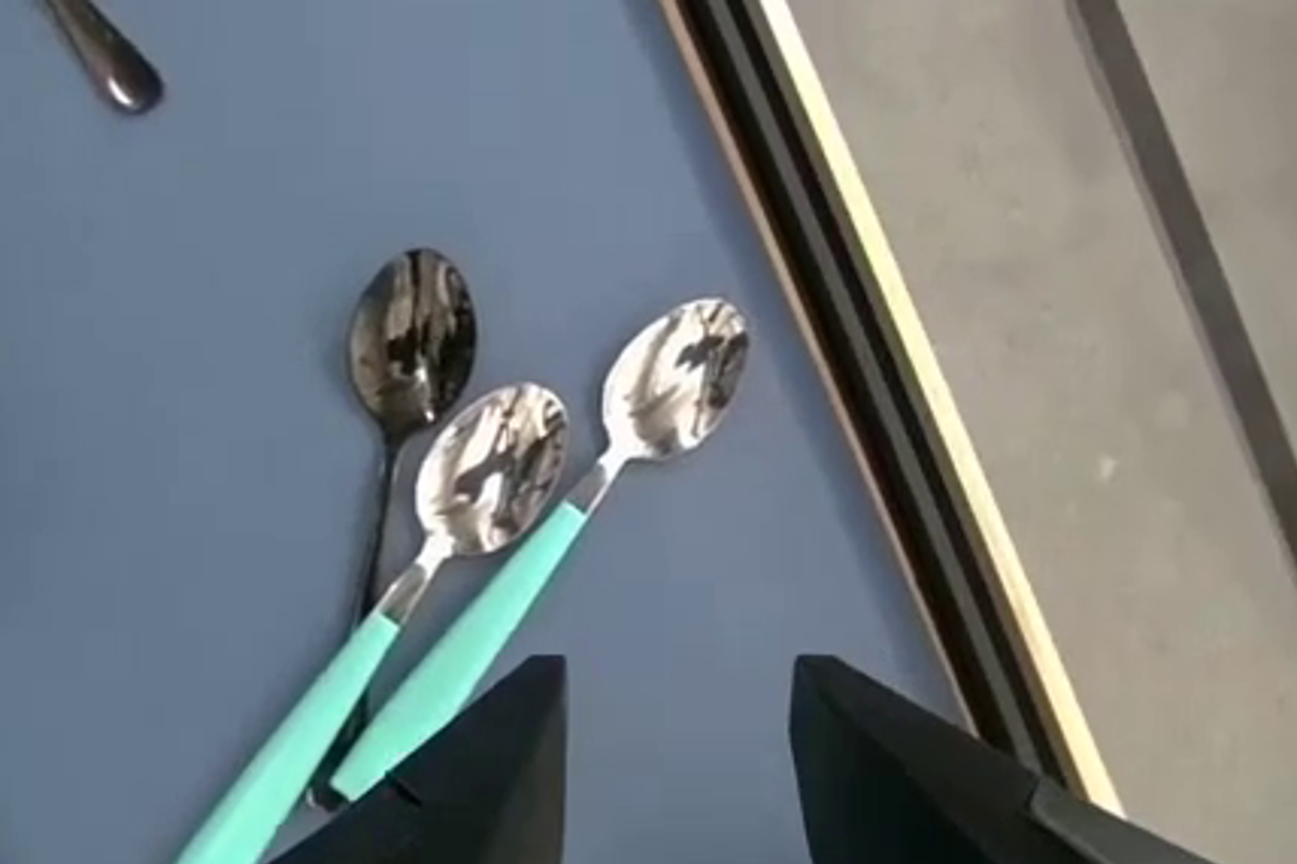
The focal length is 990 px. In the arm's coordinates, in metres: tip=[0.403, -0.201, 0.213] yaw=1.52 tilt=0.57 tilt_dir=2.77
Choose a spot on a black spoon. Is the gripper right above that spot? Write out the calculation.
Black spoon: at (404, 334)
Going straight down, the gripper lands at: (511, 719)
Offset right in the image ≈ -0.038 m
Offset up in the image ≈ 0.114 m
Image right, in the arm's axes = (cos(yaw), sin(yaw)) = (cos(1.52), sin(1.52)) = (0.051, 0.999)
Image up, in the arm's axes = (-sin(yaw), cos(yaw)) = (-0.999, 0.051)
Move = offset right * image right + offset up * image up = -0.038 * (0.051, 0.999) + 0.114 * (-0.999, 0.051) = (-0.116, -0.032) m
Target = tip + move = (0.403, -0.201) + (-0.116, -0.032) = (0.287, -0.233) m
Length of the move = sqrt((-0.116)^2 + (-0.032)^2) = 0.120 m
Lined up (within 0.02 m)? 0.120 >= 0.02, so no
